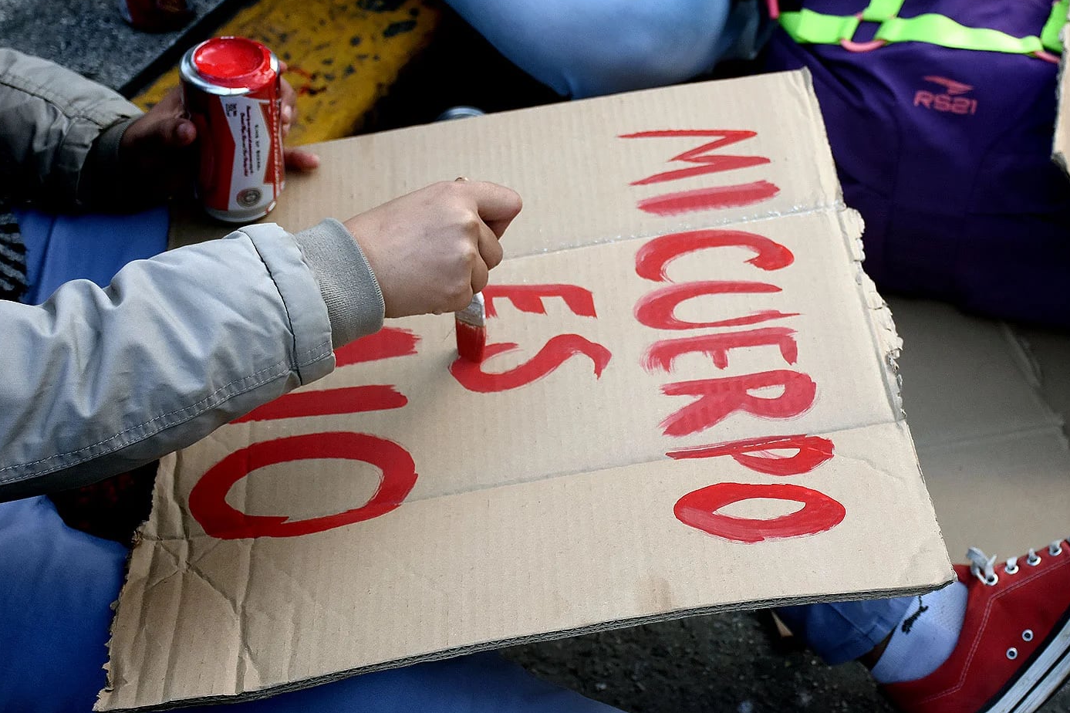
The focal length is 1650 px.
the gray jacket sleeve near column 50, row 130 depth (from camera) = 117.6 cm
depth reading for the white sock = 117.5 cm
Euclidean distance the white sock near column 924, row 635 to the spot at pixel column 1008, row 576 = 8.9 cm
distance from camera to the red sneaker = 119.1 cm
measured distance the red paint can near column 235, row 126 to the red sneaker near column 1035, row 625 = 65.7 cm
